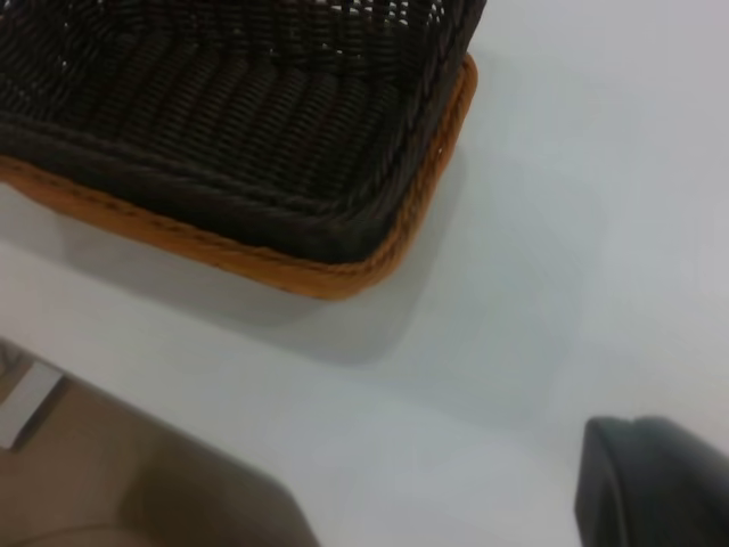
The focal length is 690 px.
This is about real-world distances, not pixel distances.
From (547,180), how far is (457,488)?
0.22 m

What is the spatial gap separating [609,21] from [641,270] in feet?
0.73

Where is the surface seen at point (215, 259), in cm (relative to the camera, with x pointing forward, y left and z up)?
(37.5, 7.7, 1.1)

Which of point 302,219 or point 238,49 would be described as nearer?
point 302,219

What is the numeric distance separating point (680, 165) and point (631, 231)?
0.07 metres

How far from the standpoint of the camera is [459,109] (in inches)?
15.84

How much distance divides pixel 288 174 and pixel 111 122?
13.4 centimetres

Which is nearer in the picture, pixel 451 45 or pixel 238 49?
pixel 451 45

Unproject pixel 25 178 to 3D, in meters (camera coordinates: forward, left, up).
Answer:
(0.383, 0.182, 0.055)

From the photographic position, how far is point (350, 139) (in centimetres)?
47.9

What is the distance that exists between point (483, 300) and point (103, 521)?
25.3 centimetres

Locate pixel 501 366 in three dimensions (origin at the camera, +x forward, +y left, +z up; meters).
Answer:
(0.417, -0.086, -0.052)

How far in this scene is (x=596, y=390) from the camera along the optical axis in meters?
0.41

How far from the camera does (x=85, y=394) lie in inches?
16.02

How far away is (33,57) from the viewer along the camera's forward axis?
47.5cm

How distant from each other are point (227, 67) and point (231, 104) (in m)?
0.03

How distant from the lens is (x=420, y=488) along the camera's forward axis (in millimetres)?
384

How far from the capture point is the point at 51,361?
0.42m

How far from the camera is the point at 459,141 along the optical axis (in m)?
0.49

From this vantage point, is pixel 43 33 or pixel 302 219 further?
pixel 43 33

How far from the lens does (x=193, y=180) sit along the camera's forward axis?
317 millimetres
